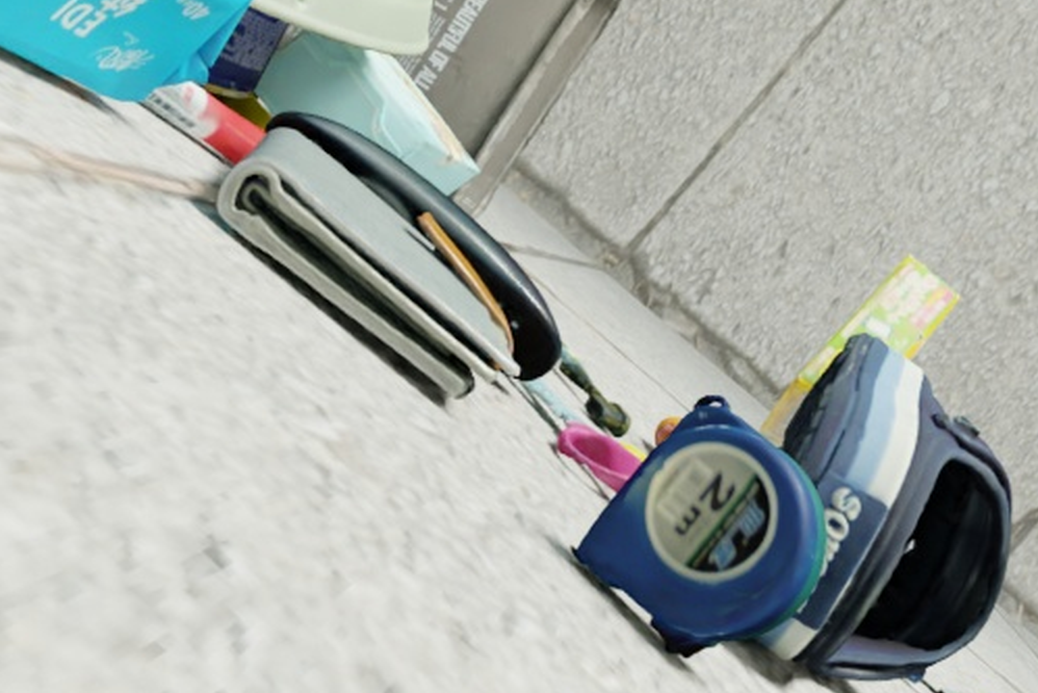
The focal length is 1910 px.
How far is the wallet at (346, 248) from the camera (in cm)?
61.0
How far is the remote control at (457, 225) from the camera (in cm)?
69.7
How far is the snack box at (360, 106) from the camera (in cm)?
89.9
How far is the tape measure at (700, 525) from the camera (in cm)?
48.5
